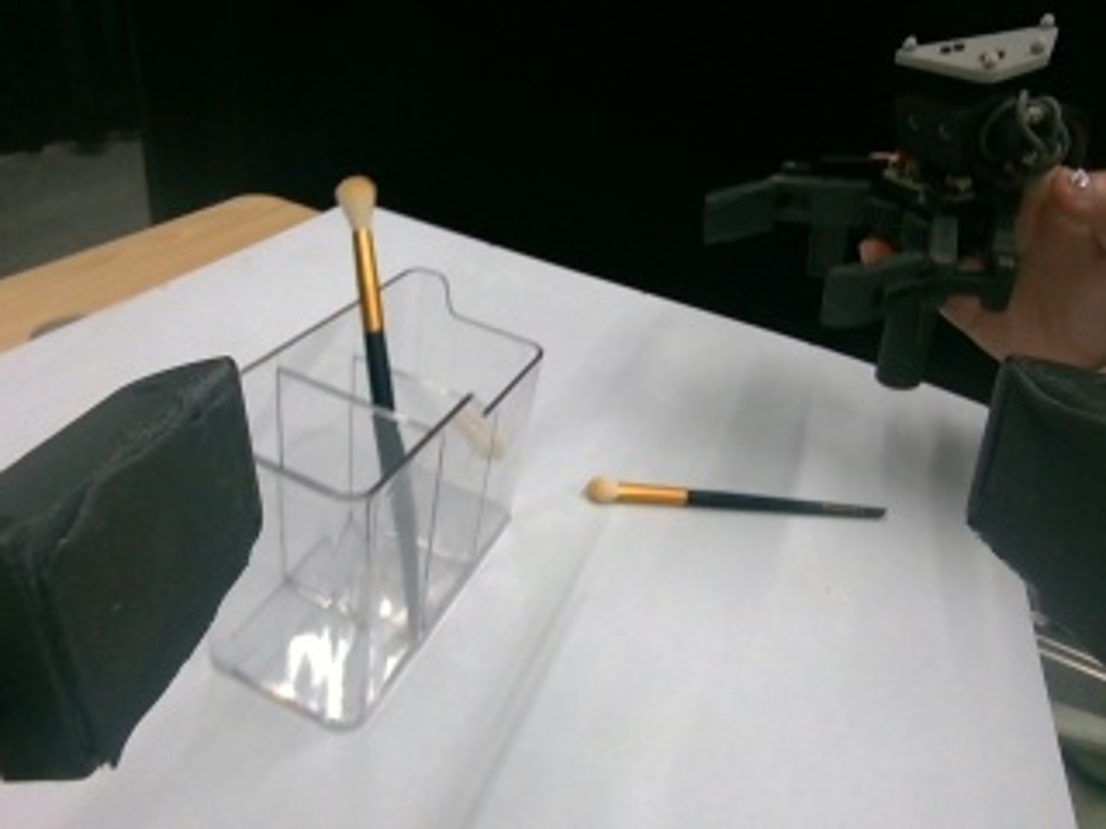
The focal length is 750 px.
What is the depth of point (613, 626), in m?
0.299
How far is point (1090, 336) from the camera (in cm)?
33.6
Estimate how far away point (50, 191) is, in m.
2.023
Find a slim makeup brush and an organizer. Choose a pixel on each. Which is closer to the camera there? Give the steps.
Slim makeup brush: pixel (606, 492), depth ≈ 35.8 cm
Organizer: pixel (385, 519), depth ≈ 20.2 cm
Depths: 20.2 < 35.8
Answer: organizer
